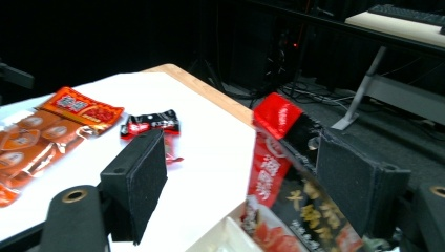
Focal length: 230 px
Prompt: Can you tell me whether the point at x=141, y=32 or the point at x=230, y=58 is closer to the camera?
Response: The point at x=141, y=32 is nearer.

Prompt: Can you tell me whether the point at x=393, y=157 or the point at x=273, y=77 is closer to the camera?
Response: The point at x=393, y=157 is nearer.

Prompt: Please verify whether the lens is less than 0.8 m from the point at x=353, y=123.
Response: No.

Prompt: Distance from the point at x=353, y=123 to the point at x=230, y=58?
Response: Around 1.03 m, point to point.

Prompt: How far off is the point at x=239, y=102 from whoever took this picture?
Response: Somewhere near 1.75 m.

